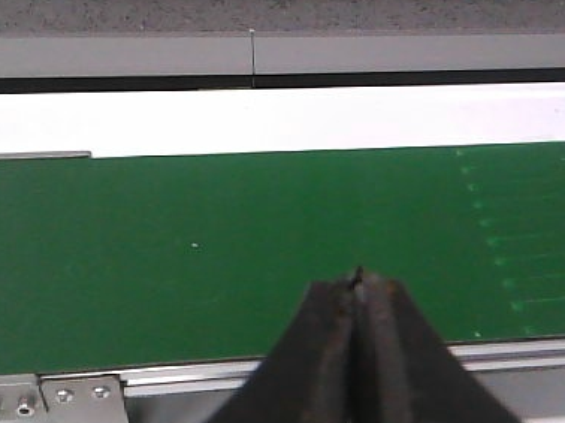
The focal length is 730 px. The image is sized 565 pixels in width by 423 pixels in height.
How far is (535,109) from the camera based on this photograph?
0.594 metres

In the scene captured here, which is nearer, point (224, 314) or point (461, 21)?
point (224, 314)

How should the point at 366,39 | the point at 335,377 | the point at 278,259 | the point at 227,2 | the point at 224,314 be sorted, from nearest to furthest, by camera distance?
the point at 335,377, the point at 224,314, the point at 278,259, the point at 227,2, the point at 366,39

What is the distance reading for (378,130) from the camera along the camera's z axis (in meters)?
0.575

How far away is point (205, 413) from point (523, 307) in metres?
0.176

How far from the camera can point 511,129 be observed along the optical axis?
1.885 feet

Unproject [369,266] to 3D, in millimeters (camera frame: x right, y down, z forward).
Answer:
(46, 29, 384)

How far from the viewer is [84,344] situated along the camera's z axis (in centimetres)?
35.4

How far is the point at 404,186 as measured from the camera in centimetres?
42.8

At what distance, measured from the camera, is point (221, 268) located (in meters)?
0.386

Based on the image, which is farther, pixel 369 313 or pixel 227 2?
pixel 227 2

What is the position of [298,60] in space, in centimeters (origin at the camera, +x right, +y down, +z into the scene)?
(1.3, -12.7, 60.9)

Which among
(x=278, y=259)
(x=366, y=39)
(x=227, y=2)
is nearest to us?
(x=278, y=259)

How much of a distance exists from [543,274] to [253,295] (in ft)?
0.495

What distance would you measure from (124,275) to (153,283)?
16 mm

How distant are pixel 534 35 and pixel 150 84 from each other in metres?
0.325

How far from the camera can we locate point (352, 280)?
0.387 ft

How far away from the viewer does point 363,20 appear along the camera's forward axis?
1.873 ft

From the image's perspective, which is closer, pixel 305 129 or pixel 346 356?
pixel 346 356

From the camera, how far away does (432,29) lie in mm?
580

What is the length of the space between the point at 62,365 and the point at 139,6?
0.309 meters

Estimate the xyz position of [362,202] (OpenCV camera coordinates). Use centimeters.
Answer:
(4.6, -0.5, 41.9)

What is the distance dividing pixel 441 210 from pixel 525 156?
7.6 cm
